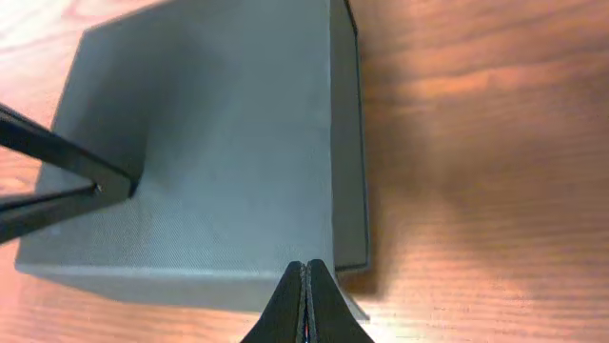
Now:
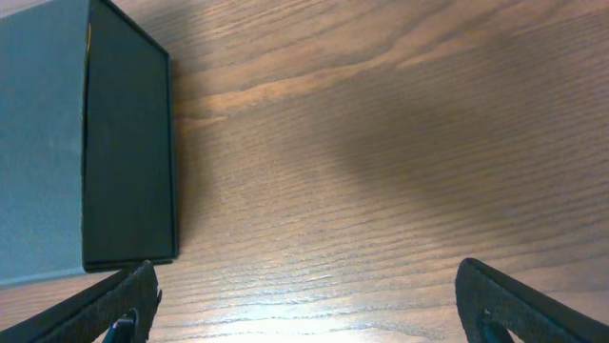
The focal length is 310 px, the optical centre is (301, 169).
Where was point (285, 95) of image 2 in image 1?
[521, 84]
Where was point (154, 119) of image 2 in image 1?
[353, 102]
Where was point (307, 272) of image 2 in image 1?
[566, 316]
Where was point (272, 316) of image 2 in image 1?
out of view
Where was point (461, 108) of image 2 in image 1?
out of view
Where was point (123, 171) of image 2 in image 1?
[344, 158]
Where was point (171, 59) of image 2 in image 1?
[360, 37]
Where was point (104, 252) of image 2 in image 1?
[339, 250]
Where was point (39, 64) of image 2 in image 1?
[267, 25]
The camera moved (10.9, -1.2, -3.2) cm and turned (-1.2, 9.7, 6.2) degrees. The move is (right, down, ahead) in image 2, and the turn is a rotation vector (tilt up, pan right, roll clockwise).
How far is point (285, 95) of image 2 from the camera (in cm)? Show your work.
Match in image 1: (521, 84)
Lens distortion: small
Corrected for the turn = (521, 84) rotated by (1.2, -9.7, -6.2) degrees = (442, 67)
Shift in x = 442 - 285 = 157 px
Pixels from centre = 442 - 301 = 141 px
Depth = (focal length * move right - pixels from centre * move ahead) / shift = (310 * 10.9 - 141 * (-3.2)) / 157 = (3379 - (-451.2)) / 157 = 3830.2 / 157 = 24.4 cm
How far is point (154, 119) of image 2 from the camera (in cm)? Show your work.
Match in image 1: (353, 102)
Lens distortion: small
Corrected for the turn = (353, 102) rotated by (1.2, -9.7, -6.2) degrees = (292, 94)
Shift in x = 292 - 154 = 138 px
Pixels from centre = 292 - 301 = -9 px
Depth = (focal length * move right - pixels from centre * move ahead) / shift = (310 * 10.9 - (-9) * (-3.2)) / 138 = (3379 - 28.8) / 138 = 3350.2 / 138 = 24.3 cm
